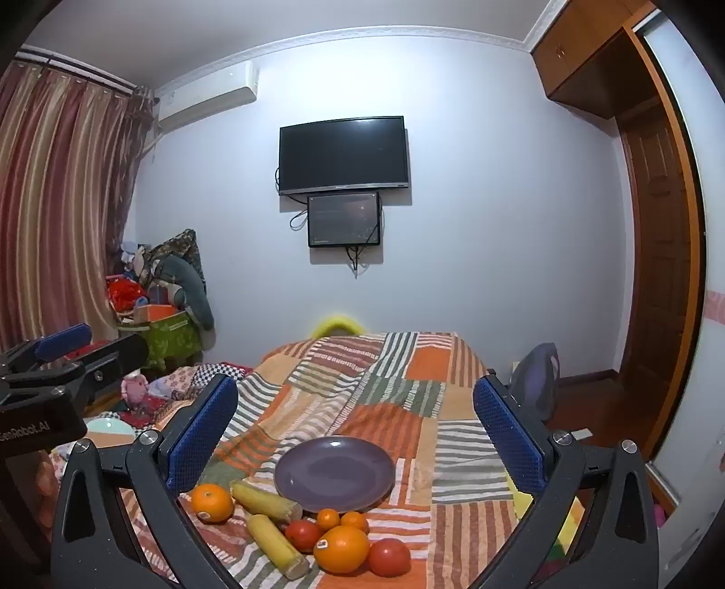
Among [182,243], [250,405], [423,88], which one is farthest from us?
[182,243]

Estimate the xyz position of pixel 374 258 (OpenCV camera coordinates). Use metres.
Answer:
(0.107, -0.230, 1.521)

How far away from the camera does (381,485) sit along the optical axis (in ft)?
1.164

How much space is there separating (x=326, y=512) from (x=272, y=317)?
1461 mm

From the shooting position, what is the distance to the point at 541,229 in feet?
4.455

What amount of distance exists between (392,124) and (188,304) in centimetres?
162.3

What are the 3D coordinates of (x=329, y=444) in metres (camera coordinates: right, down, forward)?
(-0.046, 0.264, 0.464)

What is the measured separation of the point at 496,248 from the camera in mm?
1421

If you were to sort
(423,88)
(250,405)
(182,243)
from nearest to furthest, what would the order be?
(250,405) → (423,88) → (182,243)

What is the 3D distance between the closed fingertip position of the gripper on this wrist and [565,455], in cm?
9.6

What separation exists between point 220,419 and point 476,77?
202.2 cm

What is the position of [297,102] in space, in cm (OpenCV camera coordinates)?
(-35.4, -123.1, 139.7)

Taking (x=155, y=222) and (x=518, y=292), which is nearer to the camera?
(x=518, y=292)

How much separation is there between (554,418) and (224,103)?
114.09 inches

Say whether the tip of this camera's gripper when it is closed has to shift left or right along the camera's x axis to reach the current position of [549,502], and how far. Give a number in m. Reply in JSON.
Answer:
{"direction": "right", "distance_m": 0.045}

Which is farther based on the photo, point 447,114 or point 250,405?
point 447,114

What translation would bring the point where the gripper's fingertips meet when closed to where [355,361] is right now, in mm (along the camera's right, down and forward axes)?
(0, 138, 656)

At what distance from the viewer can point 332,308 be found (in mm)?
1599

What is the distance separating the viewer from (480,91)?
124.3 centimetres

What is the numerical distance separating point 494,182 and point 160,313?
81.55 inches

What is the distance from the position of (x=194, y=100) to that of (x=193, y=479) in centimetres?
217.3

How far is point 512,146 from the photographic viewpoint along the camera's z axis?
4.234ft

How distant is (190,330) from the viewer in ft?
5.216

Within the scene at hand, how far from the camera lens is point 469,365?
0.758m

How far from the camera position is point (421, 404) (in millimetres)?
606

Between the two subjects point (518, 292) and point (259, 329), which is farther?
point (259, 329)

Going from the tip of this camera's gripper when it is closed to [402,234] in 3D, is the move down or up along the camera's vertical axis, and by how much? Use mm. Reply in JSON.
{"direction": "up", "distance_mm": 397}
